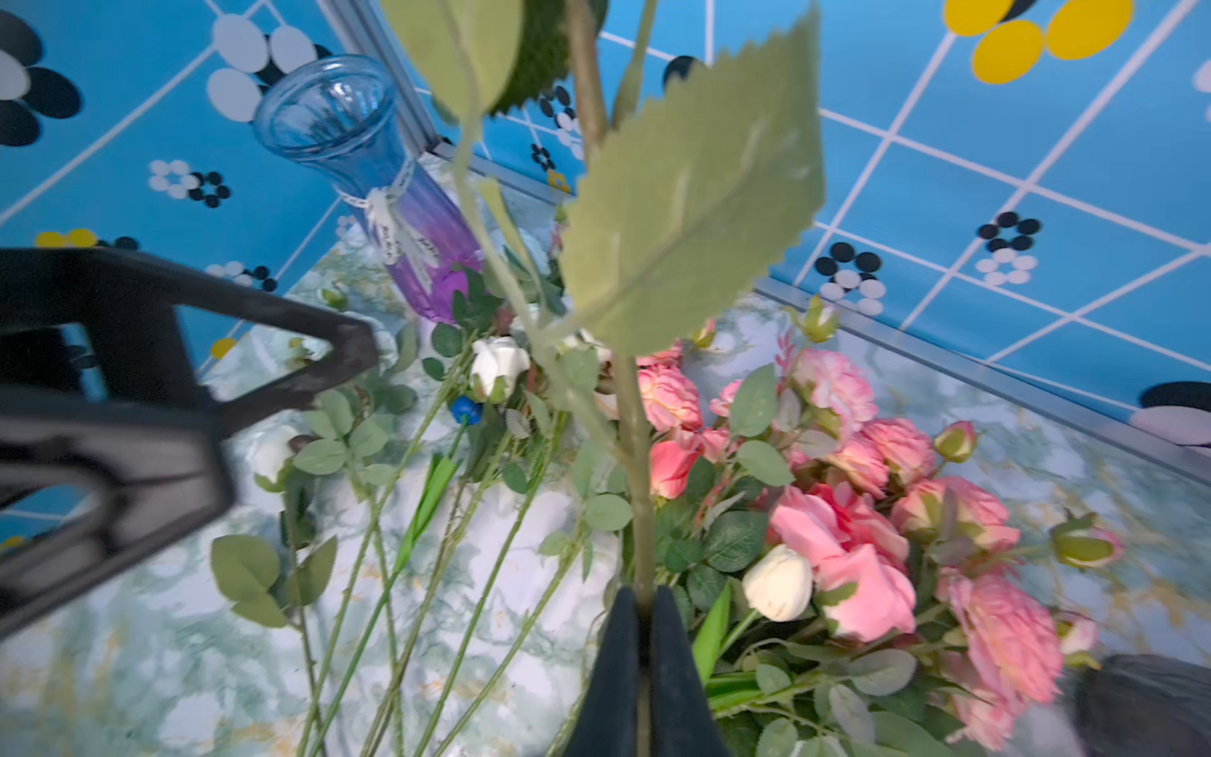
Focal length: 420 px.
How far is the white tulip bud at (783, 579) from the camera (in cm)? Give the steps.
Actual span ~ 4.2 cm
Edges: (761, 613), (800, 555)
Span in pixels = sqrt((800 - 761)**2 + (613 - 555)**2) = 70 px
Distance from the camera = focal length * actual span / span in pixels = 420 * 4.2 / 70 = 25.2 cm
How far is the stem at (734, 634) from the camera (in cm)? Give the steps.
Actual span ~ 3.8 cm
Edges: (719, 651), (757, 611)
Span in pixels = sqrt((757 - 719)**2 + (651 - 611)**2) = 55 px
Distance from the camera = focal length * actual span / span in pixels = 420 * 3.8 / 55 = 29.0 cm
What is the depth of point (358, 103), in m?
0.328
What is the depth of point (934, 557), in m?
0.291
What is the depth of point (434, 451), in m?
0.420
